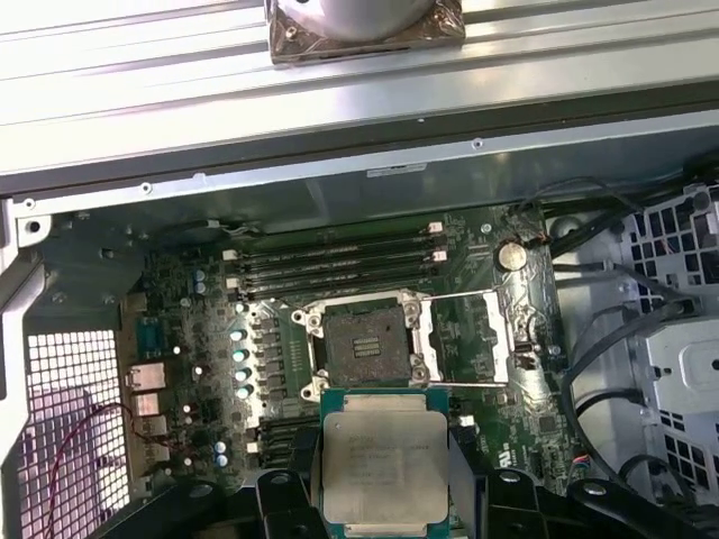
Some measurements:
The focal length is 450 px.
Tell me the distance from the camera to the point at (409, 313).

Approximately 0.319 metres.

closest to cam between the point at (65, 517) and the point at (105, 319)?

The point at (65, 517).

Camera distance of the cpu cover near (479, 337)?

Approximately 0.322 metres.

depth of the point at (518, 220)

Approximately 0.328 metres.

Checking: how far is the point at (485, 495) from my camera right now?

Approximately 0.107 metres.

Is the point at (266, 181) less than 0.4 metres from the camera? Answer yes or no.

Yes.

